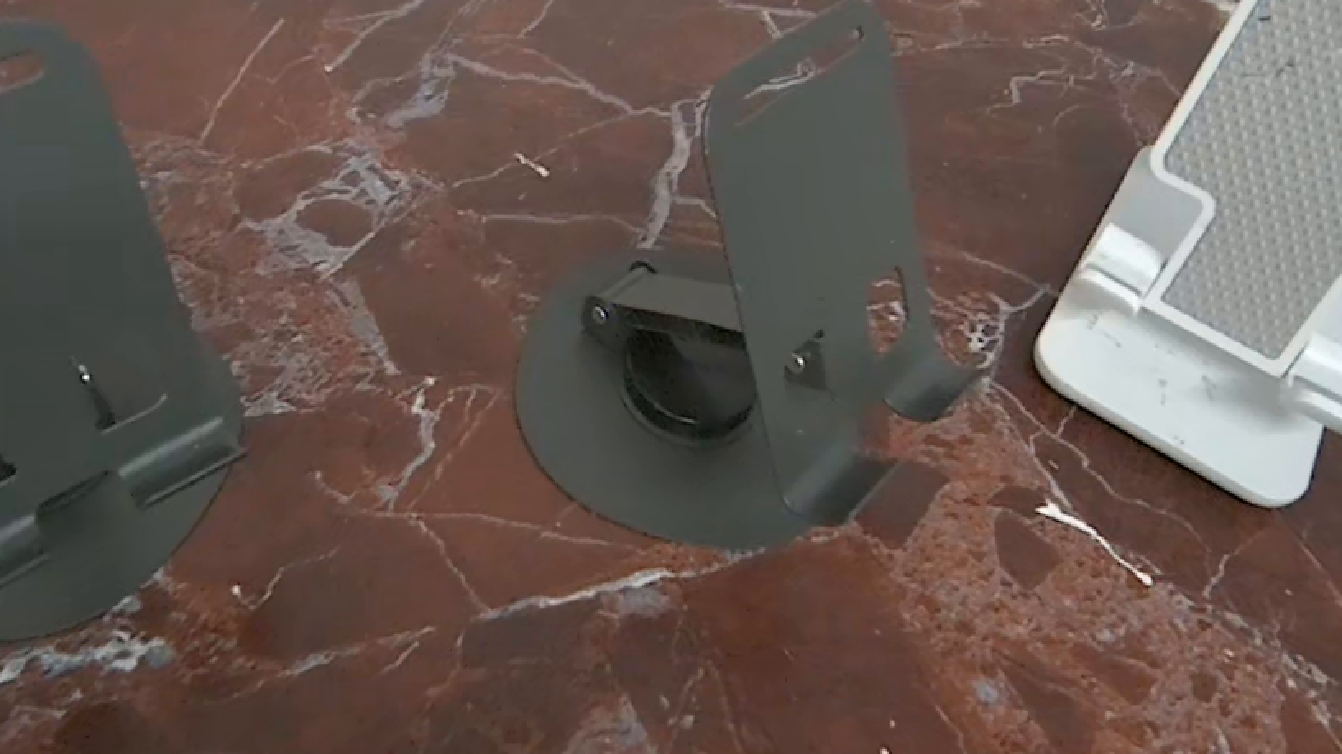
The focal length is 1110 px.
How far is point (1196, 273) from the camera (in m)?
0.266
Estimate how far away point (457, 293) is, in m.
0.284
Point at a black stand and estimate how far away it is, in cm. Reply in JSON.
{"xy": [700, 368], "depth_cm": 26.5}
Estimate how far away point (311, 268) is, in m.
0.285
